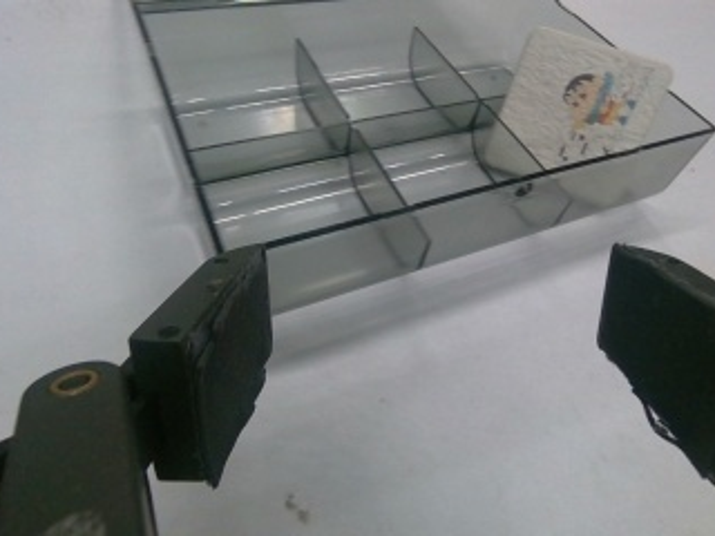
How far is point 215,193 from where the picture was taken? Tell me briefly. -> 7.0 inches from the camera.
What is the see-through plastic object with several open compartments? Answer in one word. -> Organizer
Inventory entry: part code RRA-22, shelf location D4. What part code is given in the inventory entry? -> The part code given in the entry is RRA-22.
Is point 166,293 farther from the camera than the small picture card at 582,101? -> No.
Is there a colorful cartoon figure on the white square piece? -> Yes, the white square piece has a colorful cartoon figure on it.
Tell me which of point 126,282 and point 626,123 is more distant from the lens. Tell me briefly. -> Point 626,123 is further.
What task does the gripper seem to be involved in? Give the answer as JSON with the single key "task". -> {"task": "placing a square item in a divided container or picking it up from there"}
